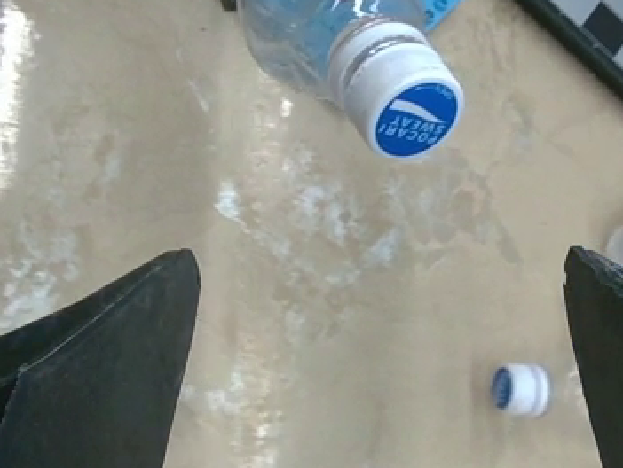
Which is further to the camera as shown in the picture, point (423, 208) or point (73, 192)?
point (423, 208)

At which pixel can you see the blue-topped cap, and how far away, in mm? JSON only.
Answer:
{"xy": [403, 107], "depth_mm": 179}

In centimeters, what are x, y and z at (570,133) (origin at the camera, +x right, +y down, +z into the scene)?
(19.2, -7.4, 49.8)

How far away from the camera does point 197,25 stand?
443mm

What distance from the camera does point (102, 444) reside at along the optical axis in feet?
0.35

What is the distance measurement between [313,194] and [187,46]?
0.12 meters

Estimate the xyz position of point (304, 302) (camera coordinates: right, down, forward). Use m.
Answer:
(-0.003, 0.040, 0.425)

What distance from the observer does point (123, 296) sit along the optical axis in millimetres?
118

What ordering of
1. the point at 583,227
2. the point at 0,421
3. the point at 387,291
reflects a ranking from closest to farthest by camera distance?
the point at 0,421 → the point at 387,291 → the point at 583,227

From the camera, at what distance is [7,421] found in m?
0.08

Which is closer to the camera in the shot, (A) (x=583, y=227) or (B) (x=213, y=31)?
(B) (x=213, y=31)

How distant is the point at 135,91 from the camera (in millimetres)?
425

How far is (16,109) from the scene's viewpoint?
407 millimetres

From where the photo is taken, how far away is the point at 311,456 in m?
0.41

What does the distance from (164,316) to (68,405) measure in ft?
0.12

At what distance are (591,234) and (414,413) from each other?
18.4cm

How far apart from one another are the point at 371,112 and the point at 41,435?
0.12 m

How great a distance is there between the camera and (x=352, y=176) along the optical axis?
0.45m
